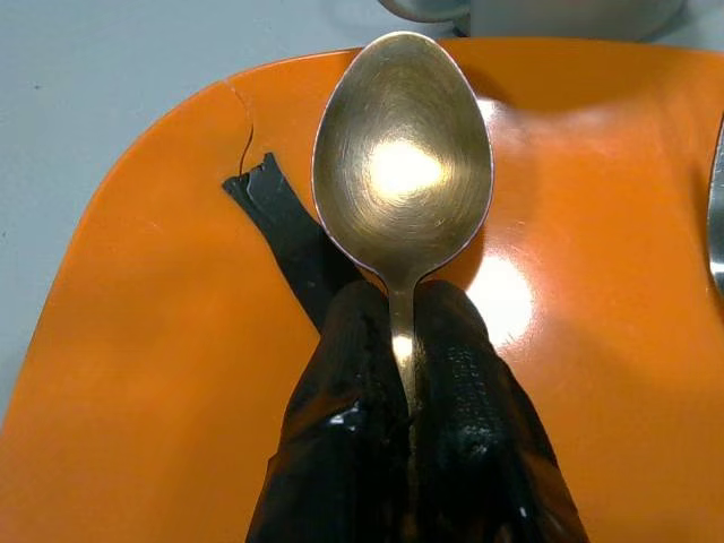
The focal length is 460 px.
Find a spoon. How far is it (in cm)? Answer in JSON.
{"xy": [403, 161], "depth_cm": 10.9}
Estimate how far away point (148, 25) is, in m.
0.171
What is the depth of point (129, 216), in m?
0.114
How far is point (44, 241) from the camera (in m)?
0.136
